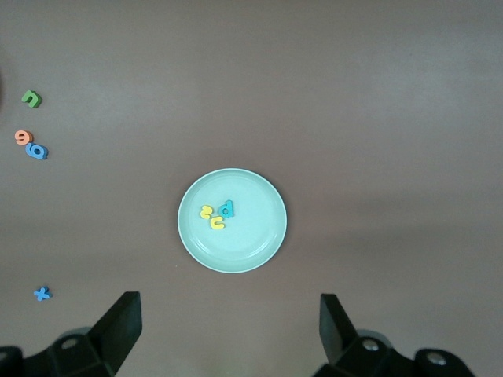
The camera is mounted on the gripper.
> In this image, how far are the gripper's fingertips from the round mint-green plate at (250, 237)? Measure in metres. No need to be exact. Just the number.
0.42
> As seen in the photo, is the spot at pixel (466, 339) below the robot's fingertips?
yes
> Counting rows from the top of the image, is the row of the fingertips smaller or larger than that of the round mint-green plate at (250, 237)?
larger
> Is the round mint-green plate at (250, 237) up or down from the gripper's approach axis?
down
